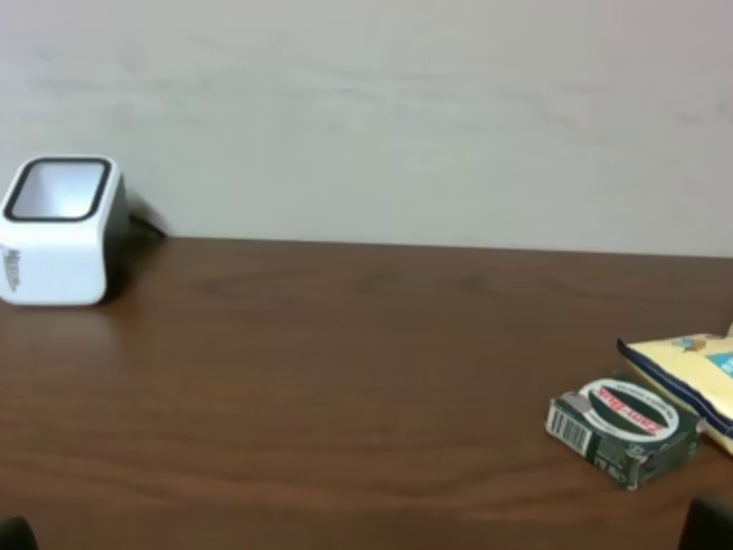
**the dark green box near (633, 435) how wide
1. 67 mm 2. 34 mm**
1.

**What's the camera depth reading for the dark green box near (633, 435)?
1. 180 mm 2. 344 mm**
2.

